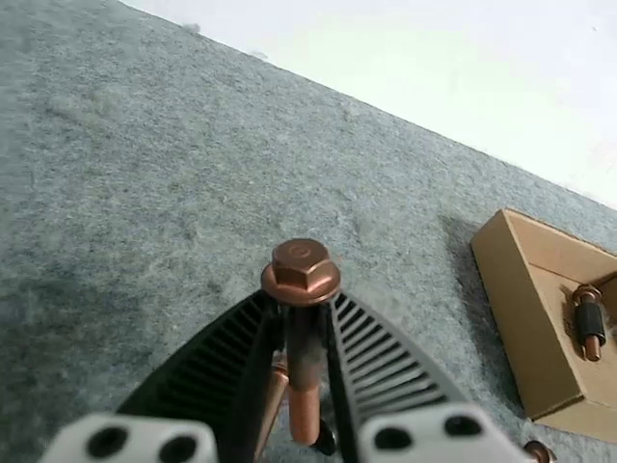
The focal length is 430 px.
- What is the distance between the camera and the spot at pixel [225, 89] (centimetres)? Reply in plain English.
- In this image, the depth of the spot at pixel [225, 89] is roughly 35.3 centimeters.
- In terms of depth, which comes first from the camera: the copper bolt located at [301, 275] or the spot at pixel [299, 127]? Reply in plain English.
- Of the copper bolt located at [301, 275] and the spot at pixel [299, 127], the shallower in depth is the copper bolt located at [301, 275].
- Quick one: the spot at pixel [489, 407] nearer the lens than the spot at pixel [478, 56]? Reply YES or NO.
- YES
- What's the depth of the spot at pixel [147, 160] in this frame (centimetres)? Reply in plain English.
- The spot at pixel [147, 160] is at a depth of 26.6 centimeters.
- Camera distance of the spot at pixel [602, 30] (centimetres)? Reply in plain English.
- The depth at the spot at pixel [602, 30] is 40.5 centimeters.
- How far back from the lens is the spot at pixel [79, 447] (centimetres)? Reply in plain English.
- The z-distance from the camera to the spot at pixel [79, 447] is 7.1 centimeters.
